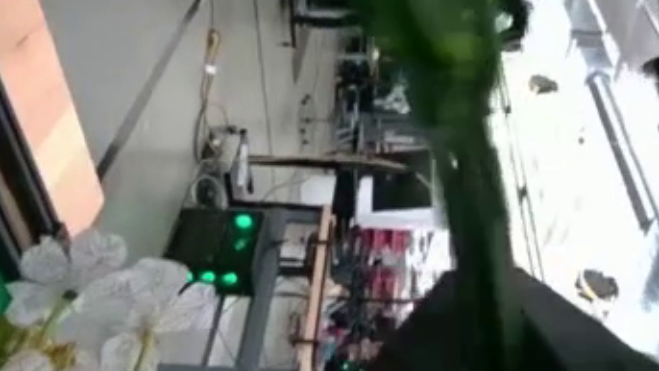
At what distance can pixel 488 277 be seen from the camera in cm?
7.5

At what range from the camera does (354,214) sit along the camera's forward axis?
431.7 cm

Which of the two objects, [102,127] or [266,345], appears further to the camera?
[266,345]

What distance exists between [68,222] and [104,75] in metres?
2.220

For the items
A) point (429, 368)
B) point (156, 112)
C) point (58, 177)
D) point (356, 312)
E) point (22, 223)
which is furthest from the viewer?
point (356, 312)

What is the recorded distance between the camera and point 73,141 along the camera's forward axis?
645 millimetres

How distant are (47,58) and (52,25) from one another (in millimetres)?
1873

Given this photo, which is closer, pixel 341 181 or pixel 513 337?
pixel 513 337

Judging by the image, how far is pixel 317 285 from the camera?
364.5 centimetres

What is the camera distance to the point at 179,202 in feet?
12.196

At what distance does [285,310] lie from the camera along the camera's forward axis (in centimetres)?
392.8

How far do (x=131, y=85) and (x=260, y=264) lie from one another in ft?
3.987

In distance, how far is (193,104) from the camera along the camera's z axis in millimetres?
3826

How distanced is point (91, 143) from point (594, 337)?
2.718 meters

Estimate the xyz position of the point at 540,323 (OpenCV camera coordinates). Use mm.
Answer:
(27, 18, 78)

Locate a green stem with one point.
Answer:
(442, 25)

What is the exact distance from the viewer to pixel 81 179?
66.2cm

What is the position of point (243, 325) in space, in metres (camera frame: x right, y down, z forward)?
(-0.480, 0.801, 3.648)
